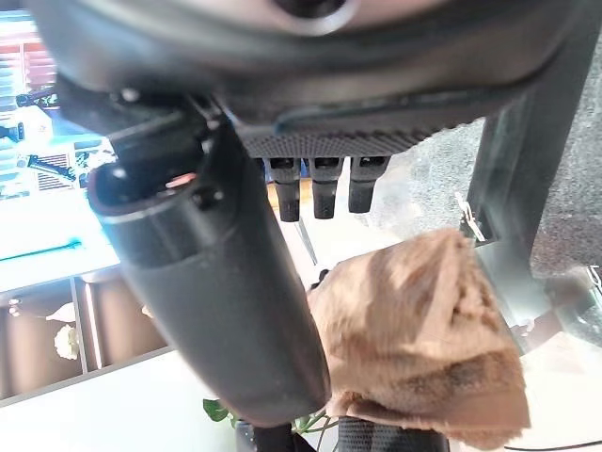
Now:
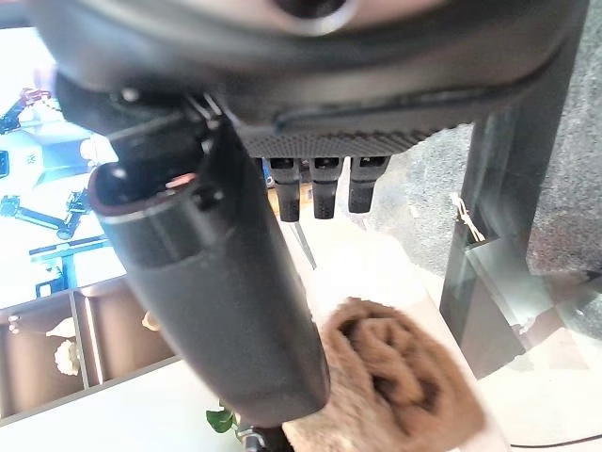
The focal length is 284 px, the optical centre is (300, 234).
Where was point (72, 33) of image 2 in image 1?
on the gripper
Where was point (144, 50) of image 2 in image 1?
on the gripper
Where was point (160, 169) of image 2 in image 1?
on the gripper
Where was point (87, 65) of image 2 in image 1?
on the gripper
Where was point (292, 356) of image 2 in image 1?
on the gripper
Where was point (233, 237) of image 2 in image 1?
on the gripper
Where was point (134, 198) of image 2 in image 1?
on the gripper
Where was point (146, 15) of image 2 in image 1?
on the gripper
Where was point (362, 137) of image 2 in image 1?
on the gripper
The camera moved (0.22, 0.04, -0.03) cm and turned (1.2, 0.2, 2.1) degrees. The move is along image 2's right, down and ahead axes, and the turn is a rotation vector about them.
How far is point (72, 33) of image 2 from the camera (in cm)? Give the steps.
Match in image 1: it moves with the camera, so can't triangulate
Depth ~ 4.1 cm
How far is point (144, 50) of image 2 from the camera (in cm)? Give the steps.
Match in image 1: it moves with the camera, so can't triangulate
Depth ~ 4.4 cm
